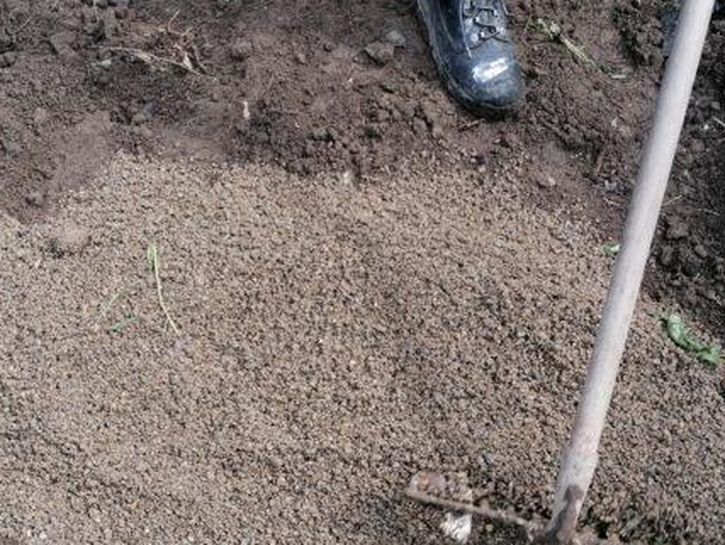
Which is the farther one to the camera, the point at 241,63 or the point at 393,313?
the point at 241,63

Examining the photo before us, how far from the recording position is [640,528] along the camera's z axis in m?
2.13

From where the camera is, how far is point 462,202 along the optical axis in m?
2.65

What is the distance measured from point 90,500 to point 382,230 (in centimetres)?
91

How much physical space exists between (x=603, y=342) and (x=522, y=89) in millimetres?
1115

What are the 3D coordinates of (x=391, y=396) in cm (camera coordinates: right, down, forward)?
(6, 27, 234)

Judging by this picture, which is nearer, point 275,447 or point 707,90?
point 275,447

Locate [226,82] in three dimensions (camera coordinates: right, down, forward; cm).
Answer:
(-36, -49, 285)

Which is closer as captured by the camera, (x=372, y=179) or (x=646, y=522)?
(x=646, y=522)

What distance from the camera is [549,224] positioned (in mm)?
2629

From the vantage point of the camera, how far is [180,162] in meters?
2.72

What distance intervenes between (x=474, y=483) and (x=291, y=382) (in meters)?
0.46

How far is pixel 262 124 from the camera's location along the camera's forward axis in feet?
9.02

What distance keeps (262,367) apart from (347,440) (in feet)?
0.86

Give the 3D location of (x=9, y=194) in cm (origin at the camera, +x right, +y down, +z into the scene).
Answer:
(-88, -19, 269)

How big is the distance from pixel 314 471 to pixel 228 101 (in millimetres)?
1063

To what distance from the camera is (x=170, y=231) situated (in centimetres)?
259

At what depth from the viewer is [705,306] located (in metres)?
2.53

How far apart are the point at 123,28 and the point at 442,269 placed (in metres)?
1.17

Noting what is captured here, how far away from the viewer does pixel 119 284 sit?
251cm

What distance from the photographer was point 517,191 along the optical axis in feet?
8.81
